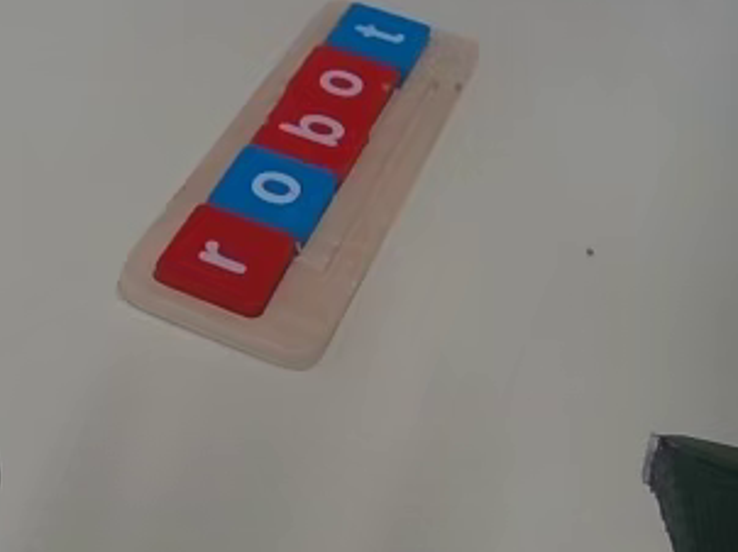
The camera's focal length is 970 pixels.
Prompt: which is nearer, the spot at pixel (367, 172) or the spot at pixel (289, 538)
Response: the spot at pixel (289, 538)

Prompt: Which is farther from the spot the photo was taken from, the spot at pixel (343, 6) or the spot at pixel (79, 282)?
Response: the spot at pixel (343, 6)

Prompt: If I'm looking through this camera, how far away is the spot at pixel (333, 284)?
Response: 27.8 centimeters

